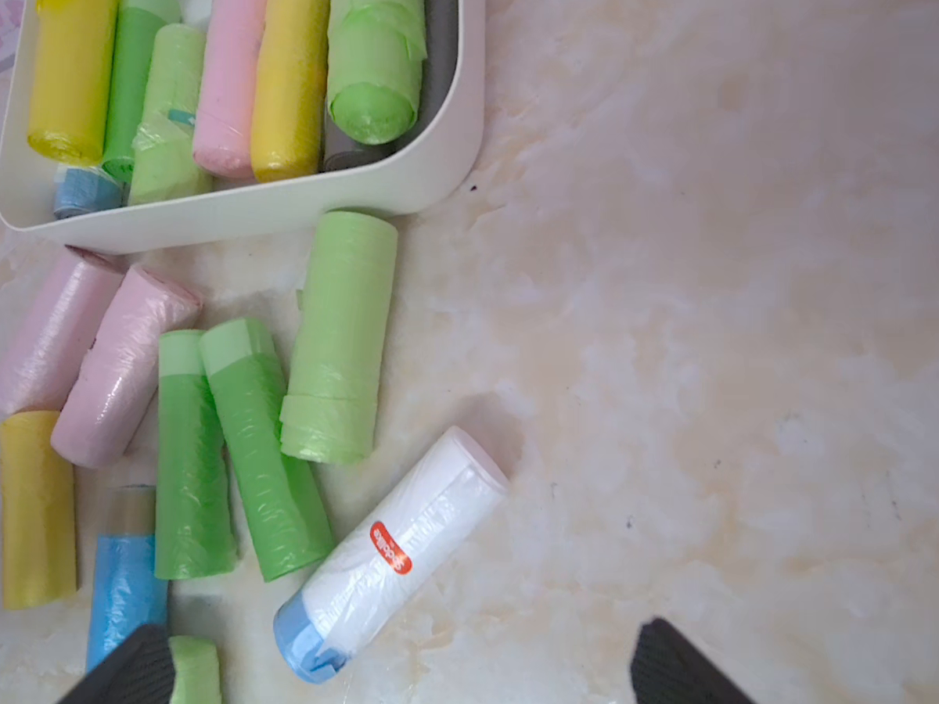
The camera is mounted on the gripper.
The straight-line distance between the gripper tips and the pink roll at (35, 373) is 40.4 cm.
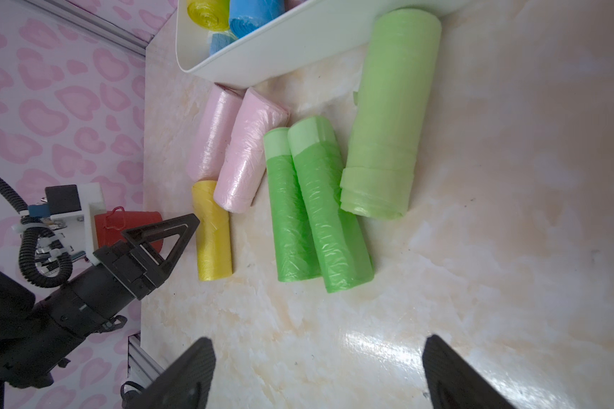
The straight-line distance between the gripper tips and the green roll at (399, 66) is 17.2 cm.
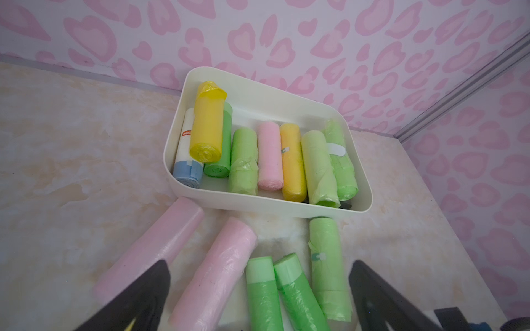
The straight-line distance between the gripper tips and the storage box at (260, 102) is 37.9 cm.
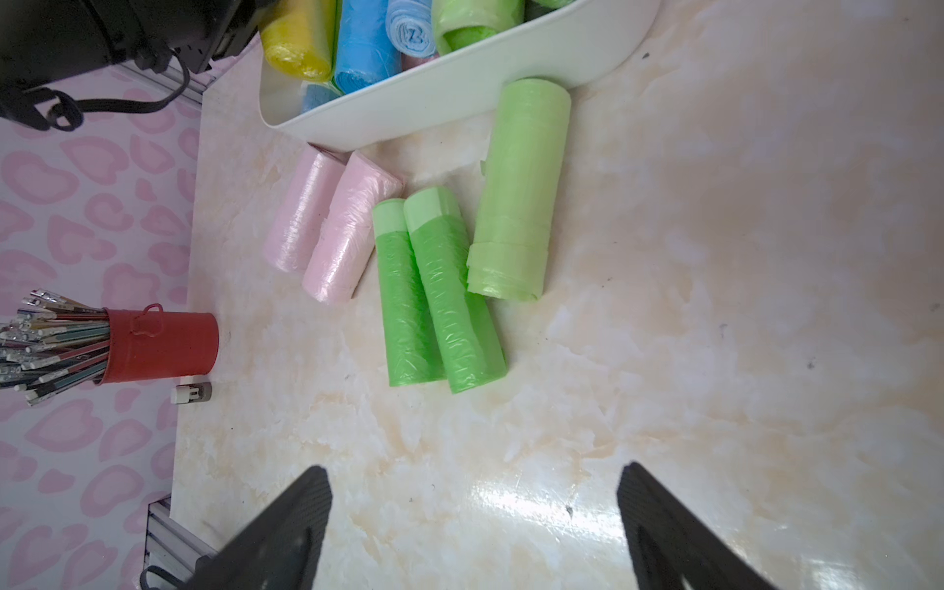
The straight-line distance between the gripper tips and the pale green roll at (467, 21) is 22.1 cm.
